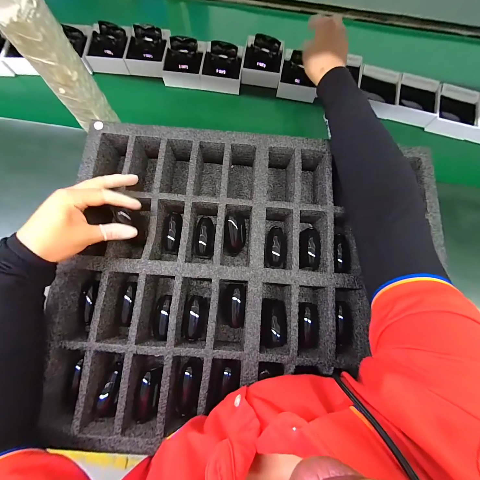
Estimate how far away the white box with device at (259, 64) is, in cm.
47.6
